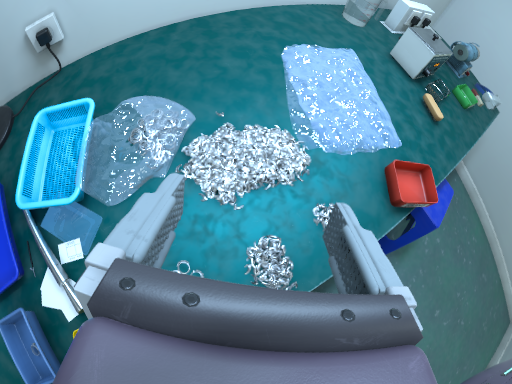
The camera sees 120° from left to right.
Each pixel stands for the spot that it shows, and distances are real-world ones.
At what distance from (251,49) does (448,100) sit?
2.433ft

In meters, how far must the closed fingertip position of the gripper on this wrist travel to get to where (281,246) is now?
0.260

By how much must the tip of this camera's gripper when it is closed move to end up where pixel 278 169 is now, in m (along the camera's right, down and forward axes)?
(0.039, -0.050, 0.283)

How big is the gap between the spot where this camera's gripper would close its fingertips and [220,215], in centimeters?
26.2

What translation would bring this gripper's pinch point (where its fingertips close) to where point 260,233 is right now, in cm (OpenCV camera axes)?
(0.6, 6.0, 25.4)

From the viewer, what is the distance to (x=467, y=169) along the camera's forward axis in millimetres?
1485

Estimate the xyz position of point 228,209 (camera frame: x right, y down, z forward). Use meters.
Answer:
(-0.047, 0.030, 0.412)

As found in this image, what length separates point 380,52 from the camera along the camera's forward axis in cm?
66.6

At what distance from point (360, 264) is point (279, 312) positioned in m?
0.059

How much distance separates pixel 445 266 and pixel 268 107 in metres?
1.655

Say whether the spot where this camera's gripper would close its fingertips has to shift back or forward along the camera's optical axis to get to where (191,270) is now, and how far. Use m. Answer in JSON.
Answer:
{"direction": "forward", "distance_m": 0.216}

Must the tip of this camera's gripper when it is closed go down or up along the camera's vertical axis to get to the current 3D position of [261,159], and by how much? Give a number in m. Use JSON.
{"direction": "up", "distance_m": 0.069}

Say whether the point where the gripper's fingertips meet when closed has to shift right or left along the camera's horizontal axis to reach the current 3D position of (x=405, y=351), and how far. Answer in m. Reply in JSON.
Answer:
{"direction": "right", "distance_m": 0.039}

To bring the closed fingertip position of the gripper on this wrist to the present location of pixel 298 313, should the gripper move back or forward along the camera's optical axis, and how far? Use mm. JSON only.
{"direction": "back", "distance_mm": 95}

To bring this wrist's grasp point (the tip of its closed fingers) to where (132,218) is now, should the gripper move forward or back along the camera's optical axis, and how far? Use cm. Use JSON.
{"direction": "back", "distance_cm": 5.9}

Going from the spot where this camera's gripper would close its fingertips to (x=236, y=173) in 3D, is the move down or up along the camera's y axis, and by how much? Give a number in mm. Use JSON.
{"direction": "up", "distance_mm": 42}

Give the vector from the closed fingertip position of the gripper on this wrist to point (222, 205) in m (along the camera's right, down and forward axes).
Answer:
(-0.058, 0.013, 0.260)

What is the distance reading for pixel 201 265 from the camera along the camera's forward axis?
375 millimetres

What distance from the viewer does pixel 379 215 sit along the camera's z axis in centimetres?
45.7

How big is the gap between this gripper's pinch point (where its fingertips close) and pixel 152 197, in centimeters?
6.7
